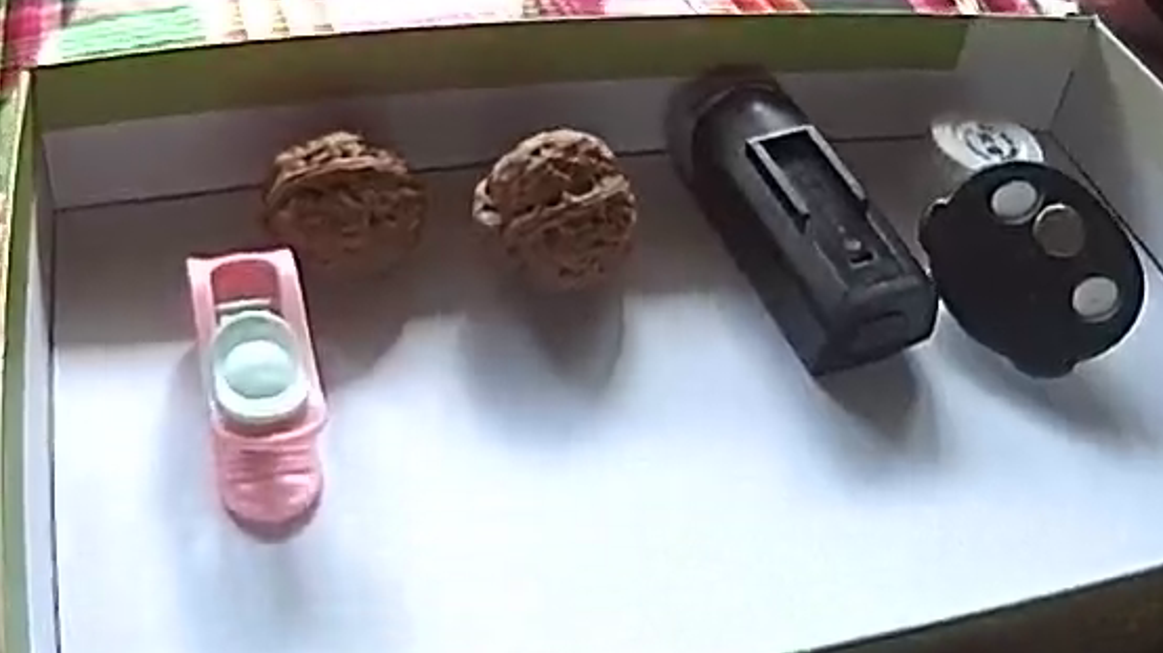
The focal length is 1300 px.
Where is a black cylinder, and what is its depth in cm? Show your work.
Location: (802, 221)
Edges: (735, 263), (856, 181)
Apparent size = √((856 - 735)² + (263 - 181)²) = 146 px
True size ≈ 2.8 cm
Distance from the camera = focal length × true size / apparent size = 1300 × 2.8 / 146 = 24.9 cm
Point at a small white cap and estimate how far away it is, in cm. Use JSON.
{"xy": [987, 148], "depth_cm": 26.3}
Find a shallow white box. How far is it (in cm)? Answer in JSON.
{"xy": [683, 542], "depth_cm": 20.6}
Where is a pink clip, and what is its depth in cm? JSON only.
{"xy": [263, 395], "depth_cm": 18.6}
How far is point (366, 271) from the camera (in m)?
0.229
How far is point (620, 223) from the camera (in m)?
0.231
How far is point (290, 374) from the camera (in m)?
0.190
